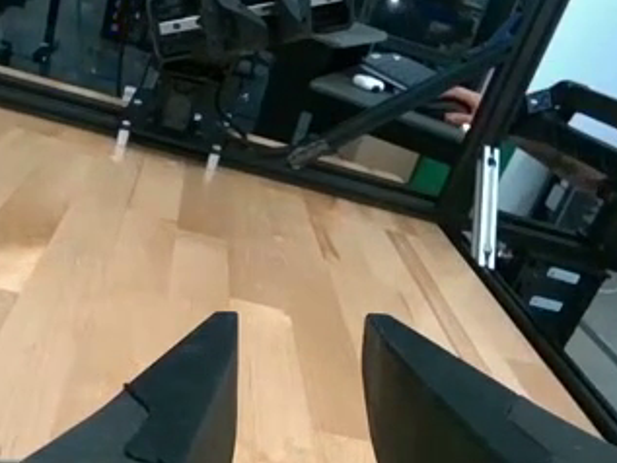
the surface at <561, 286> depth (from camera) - 918 millimeters
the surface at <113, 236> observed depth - 519 millimeters
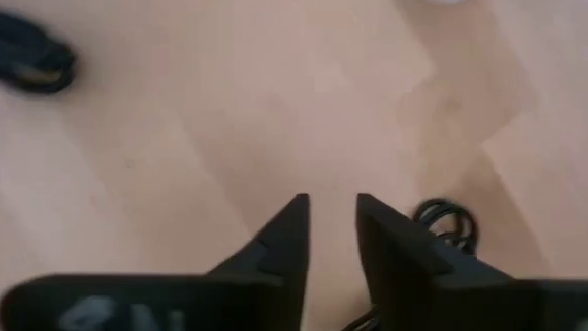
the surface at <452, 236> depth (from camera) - 185 millimeters
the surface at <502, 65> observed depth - 194 millimeters
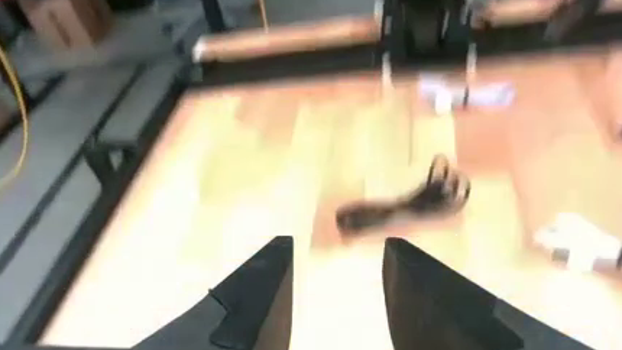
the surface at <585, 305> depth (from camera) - 357 millimeters
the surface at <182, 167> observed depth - 617 millimeters
